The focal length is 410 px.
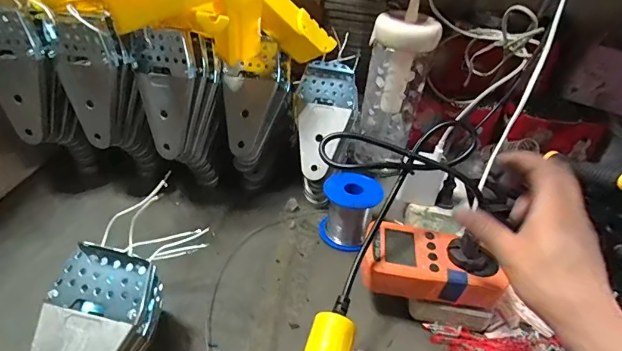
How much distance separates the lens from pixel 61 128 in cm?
48.7

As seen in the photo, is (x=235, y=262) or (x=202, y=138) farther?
(x=202, y=138)

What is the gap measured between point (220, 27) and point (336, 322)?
0.964 ft

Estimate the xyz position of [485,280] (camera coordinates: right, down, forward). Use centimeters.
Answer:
(15.3, 9.2, 35.9)

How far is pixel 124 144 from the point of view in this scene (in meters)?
0.497

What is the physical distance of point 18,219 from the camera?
485 mm

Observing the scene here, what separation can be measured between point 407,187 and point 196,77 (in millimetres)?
280

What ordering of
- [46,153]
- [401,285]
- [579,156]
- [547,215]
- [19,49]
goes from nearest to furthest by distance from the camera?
[547,215] → [401,285] → [19,49] → [46,153] → [579,156]

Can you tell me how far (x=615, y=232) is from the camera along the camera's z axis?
57.8cm

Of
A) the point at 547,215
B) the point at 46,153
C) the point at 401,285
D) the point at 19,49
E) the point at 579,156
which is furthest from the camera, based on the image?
the point at 579,156

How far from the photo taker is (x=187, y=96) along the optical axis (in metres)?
0.442

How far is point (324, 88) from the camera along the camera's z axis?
0.521 m

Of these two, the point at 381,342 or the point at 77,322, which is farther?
the point at 381,342

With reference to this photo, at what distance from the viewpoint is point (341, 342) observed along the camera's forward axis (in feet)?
0.973

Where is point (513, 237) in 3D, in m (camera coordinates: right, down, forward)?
(0.143, 0.044, 0.289)

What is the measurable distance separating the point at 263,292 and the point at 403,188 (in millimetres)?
213

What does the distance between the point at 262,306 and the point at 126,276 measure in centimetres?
14.1

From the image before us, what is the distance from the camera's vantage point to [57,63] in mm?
436

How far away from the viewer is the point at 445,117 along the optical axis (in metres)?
0.637

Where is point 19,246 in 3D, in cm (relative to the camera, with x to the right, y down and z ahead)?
(-31.7, 7.7, 44.4)

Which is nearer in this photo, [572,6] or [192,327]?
[192,327]

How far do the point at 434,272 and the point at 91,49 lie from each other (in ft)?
1.307

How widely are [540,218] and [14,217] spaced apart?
552 mm
